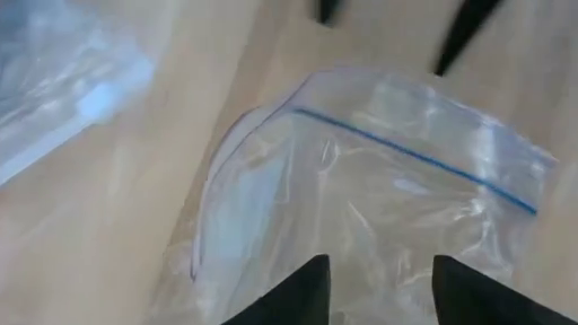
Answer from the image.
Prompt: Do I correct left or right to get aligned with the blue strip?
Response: Aligning the TCP with the blue strip requires a shift to the left.

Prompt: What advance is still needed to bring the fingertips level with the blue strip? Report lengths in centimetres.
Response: Ignoring sideways offset, the blue strip is ahead of the fingertips along the tool axis by 4 cm.

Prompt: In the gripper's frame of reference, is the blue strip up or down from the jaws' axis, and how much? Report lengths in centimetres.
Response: The TCP, moving up or down in the tool frame to center on the blue strip, needs to go 4 cm up.

